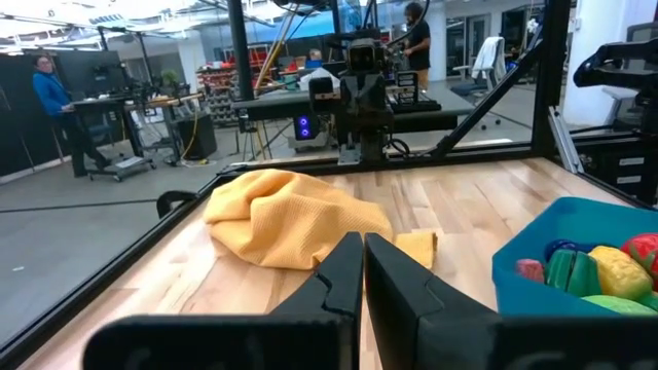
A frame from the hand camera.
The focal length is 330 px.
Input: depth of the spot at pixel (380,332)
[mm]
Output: 81mm
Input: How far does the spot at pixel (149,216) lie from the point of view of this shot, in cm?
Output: 274.4cm
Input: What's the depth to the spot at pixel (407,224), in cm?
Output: 54.5cm
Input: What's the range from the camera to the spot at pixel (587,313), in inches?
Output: 9.5in
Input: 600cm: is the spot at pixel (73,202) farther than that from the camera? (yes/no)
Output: no
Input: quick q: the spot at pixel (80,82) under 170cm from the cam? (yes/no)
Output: no
